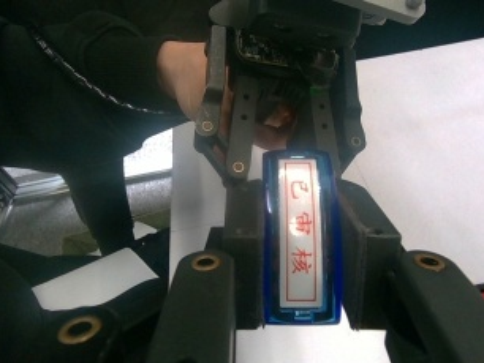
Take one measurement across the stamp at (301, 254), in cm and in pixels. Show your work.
Real size ≈ 4.9 cm
Edges: (300, 152), (302, 324)
Size in the image = √((302 - 300)² + (324 - 152)²) = 172 px
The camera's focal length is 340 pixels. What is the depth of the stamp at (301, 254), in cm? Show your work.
Distance = focal length · real size / size in the image = 340 · 4.9 / 172 = 9.7 cm
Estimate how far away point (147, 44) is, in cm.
24.3
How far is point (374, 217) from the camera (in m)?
0.083
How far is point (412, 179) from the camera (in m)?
0.346
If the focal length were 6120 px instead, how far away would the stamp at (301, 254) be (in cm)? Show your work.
Distance = focal length · real size / size in the image = 6120 · 4.9 / 172 = 174.3 cm
